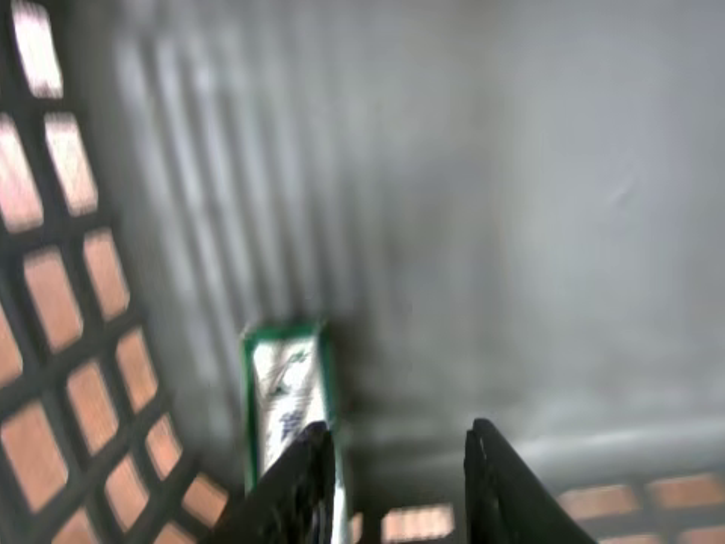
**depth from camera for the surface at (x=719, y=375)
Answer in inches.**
Roughly 7.4 inches from the viewpoint.

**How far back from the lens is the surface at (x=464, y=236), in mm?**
It's roughly 180 millimetres from the lens.

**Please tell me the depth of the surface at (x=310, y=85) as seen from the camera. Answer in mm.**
The surface at (x=310, y=85) sits about 169 millimetres away.

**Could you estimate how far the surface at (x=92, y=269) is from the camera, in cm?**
About 16.2 centimetres.

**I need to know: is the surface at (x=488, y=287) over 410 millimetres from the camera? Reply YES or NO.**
NO

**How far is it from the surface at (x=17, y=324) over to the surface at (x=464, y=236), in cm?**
Around 13.8 centimetres.

